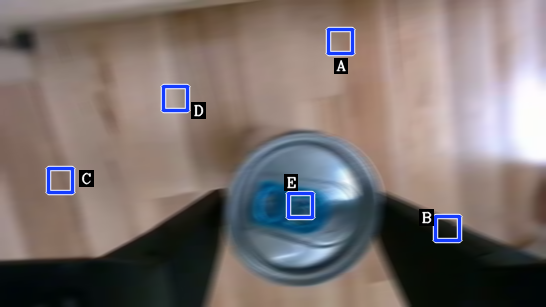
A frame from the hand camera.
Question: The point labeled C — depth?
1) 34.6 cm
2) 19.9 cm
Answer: 2)

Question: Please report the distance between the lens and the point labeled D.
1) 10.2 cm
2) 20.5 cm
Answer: 2)

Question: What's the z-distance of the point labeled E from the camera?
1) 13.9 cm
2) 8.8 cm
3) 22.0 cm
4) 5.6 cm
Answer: 2)

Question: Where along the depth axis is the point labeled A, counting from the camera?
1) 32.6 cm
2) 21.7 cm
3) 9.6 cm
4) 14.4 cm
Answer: 2)

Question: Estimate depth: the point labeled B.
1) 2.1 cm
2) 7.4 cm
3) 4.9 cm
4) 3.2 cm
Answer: 2)

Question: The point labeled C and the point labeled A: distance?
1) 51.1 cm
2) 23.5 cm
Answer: 2)

